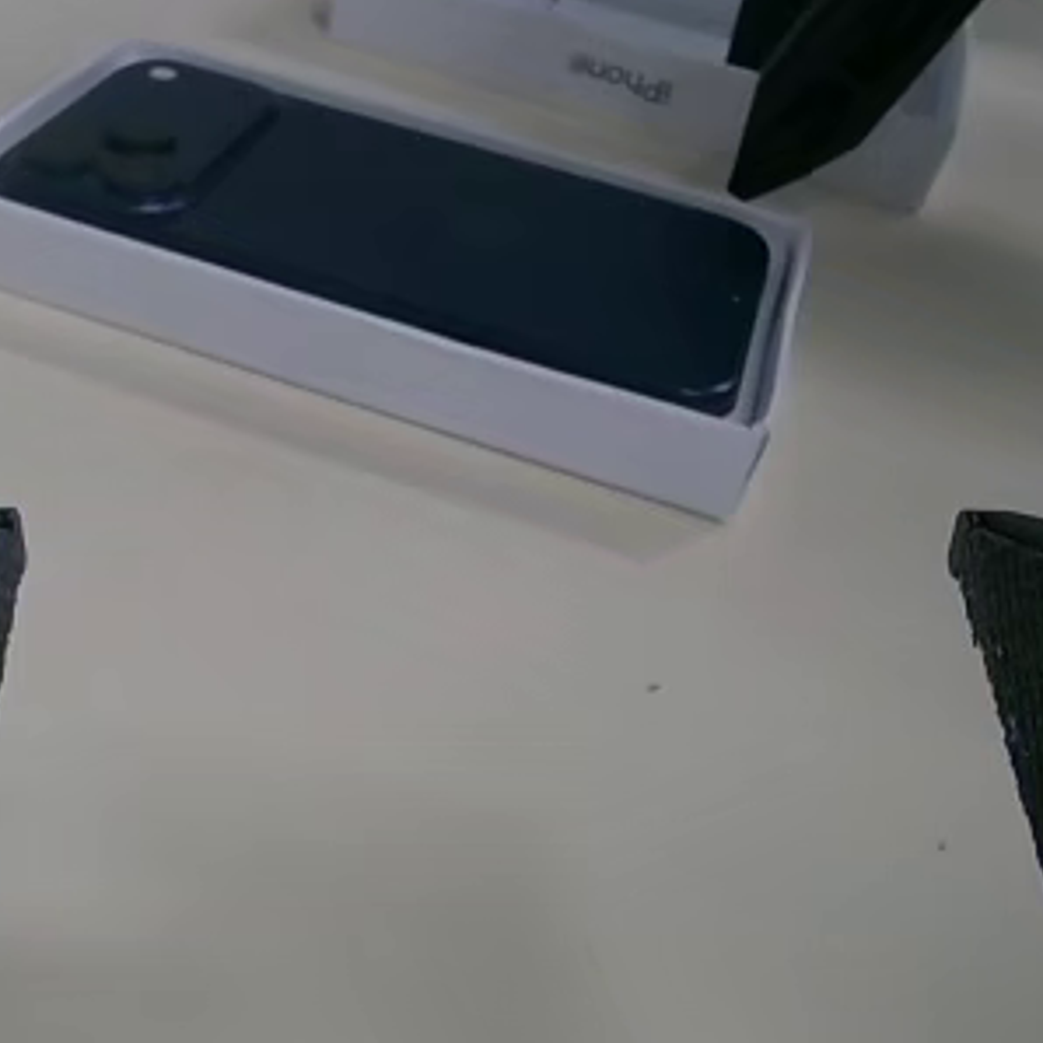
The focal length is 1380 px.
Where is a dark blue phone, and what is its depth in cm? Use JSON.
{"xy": [180, 159], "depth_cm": 29.2}
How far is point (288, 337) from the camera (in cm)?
26.5
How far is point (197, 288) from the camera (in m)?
0.265
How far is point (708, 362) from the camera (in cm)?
26.0
